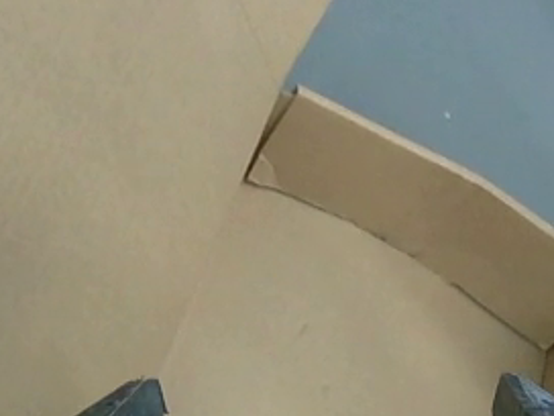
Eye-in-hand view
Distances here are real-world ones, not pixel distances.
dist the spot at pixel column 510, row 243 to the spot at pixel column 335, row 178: 86 mm
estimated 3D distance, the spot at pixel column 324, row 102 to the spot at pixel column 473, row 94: 154 mm
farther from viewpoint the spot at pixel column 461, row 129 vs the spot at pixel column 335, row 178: the spot at pixel column 461, row 129
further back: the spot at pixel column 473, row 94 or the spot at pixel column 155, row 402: the spot at pixel column 473, row 94
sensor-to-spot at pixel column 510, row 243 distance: 362 mm
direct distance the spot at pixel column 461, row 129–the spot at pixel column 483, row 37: 74 mm
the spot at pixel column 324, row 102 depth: 341 mm
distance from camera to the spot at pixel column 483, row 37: 486 mm
